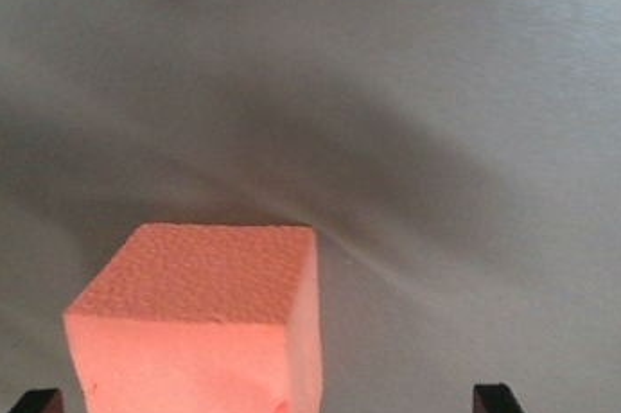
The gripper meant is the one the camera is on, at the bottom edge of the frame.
sideways and vertical correction to aim the gripper at the orange block at pixel (200, 369) (meters)?
0.017 m to the left; 0.008 m up.
